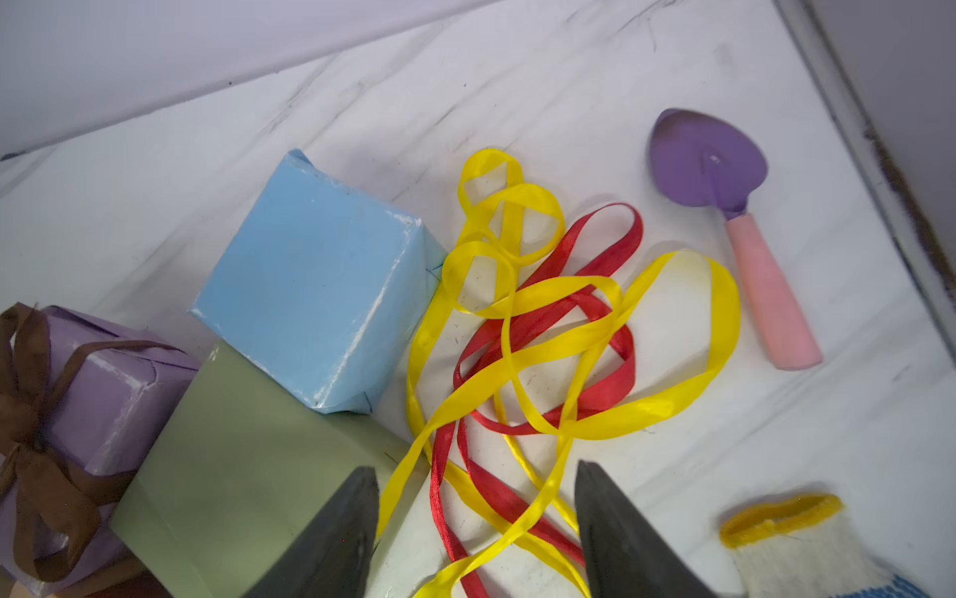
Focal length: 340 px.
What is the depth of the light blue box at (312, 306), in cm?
21.1
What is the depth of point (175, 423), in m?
0.24
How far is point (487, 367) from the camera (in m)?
0.25
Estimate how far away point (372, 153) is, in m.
0.34
